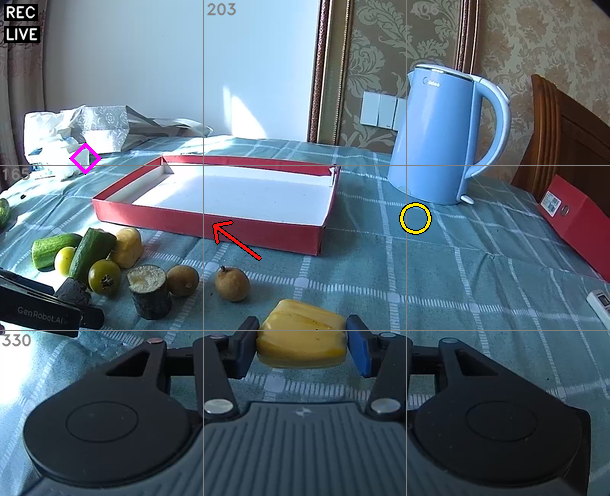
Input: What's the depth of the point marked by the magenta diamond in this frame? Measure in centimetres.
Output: About 46.7 cm.
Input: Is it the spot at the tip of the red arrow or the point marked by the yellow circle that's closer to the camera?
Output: The nearer one is the spot at the tip of the red arrow.
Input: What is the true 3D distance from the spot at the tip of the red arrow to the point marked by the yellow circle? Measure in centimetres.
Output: 27.8 cm
